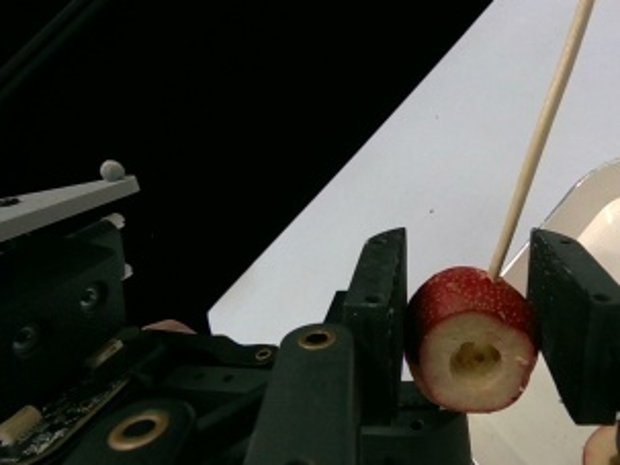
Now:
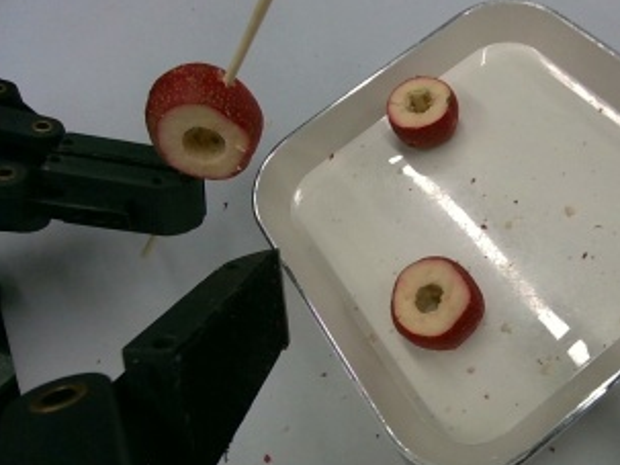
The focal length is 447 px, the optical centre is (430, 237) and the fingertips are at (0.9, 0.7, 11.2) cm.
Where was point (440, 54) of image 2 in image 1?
[568, 224]
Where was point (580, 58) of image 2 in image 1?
out of view
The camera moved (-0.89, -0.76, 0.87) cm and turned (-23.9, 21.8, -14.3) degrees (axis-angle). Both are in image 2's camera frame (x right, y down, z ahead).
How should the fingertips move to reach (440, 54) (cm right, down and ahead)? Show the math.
Match in image 1: (568, 224)
Lens distortion: small
Corrected for the turn = (568, 224) rotated by (23.9, -21.8, 14.3) degrees = (421, 44)
Disparity in x = 421 - 440 = -19 px
Pixels from centre = 421 - 430 = -9 px
Depth = (focal length * move right - pixels from centre * move ahead) / disparity = (447 * (-0.89) - (-9) * 0.87) / (-19) = (-397.83 - (-7.83)) / (-19) = -390 / (-19) = 20.5 cm
Right of the camera = (x - centre x) * depth / focal length = (440 - 430) * 20.5 / 447 = 0.5 cm
Down from the camera = (y - centre y) * depth / focal length = (54 - 237) * 20.5 / 447 = -8.4 cm
Offset = (right, down, depth) - fingertips = (0.5, -8.4, 20.5) - (0.9, 0.7, 11.2) = (-0.4, -9.1, 9.3) cm
Would closing now pinch that exact spot? no
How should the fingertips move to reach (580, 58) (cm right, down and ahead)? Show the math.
Match in image 1: out of view, so can't triangulate
Depth by eye ~ 18.3 cm
Right of the camera = (x - centre x) * depth / focal length = (580 - 430) * 18.3 / 447 = 6.1 cm
Down from the camera = (y - centre y) * depth / focal length = (58 - 237) * 18.3 / 447 = -7.3 cm
Offset = (right, down, depth) - fingertips = (6.1, -7.3, 18.3) - (0.9, 0.7, 11.2) = (5.2, -8.0, 7.1) cm
Would closing now pinch that exact spot? no
